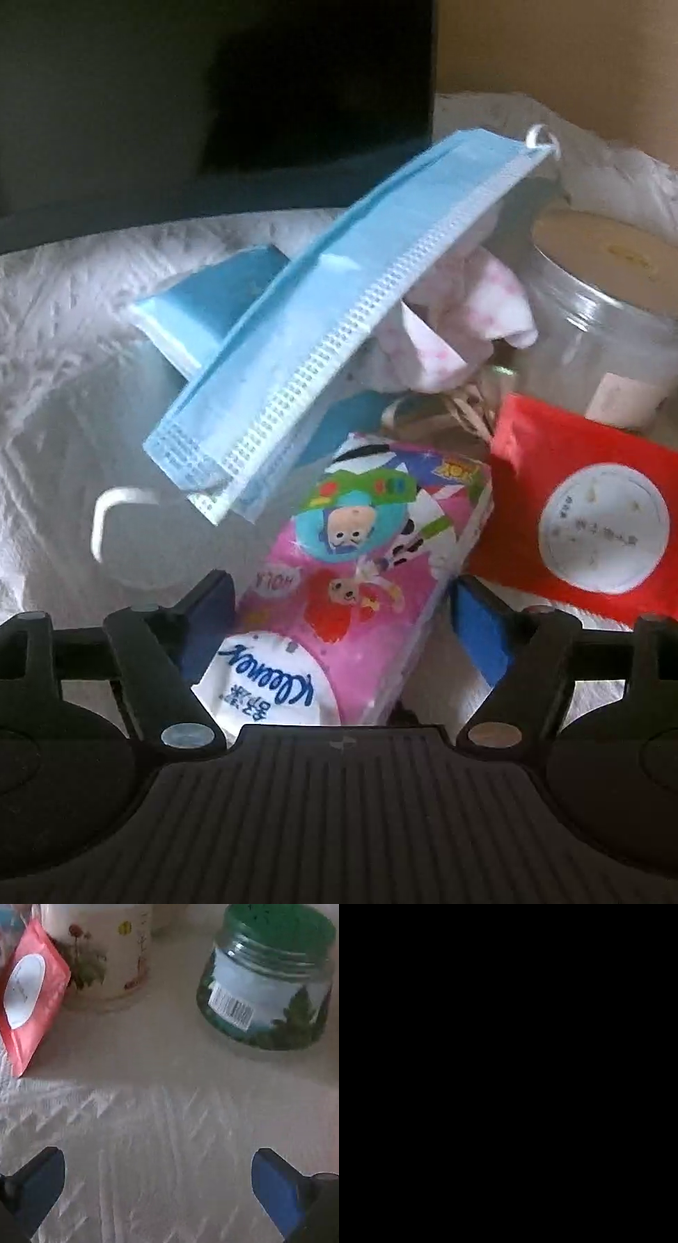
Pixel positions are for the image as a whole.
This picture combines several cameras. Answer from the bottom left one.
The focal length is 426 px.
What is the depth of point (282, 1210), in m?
0.098
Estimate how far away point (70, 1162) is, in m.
0.194
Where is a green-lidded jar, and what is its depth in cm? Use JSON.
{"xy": [269, 977], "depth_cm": 21.3}
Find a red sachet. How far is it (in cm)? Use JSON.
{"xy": [31, 989], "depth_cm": 24.1}
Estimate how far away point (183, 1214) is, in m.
0.177
